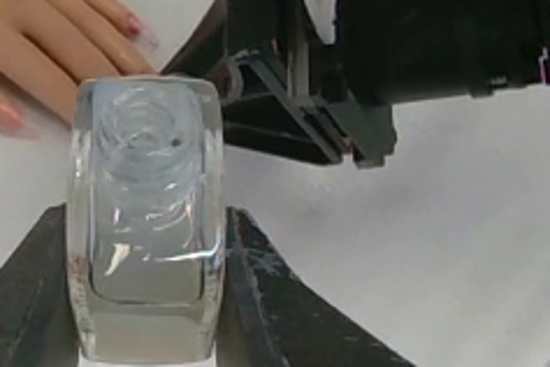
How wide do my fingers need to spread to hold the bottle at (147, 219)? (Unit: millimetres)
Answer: 21 millimetres
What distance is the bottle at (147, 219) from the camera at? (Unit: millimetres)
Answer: 120 millimetres
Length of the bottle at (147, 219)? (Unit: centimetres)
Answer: 4.1 centimetres
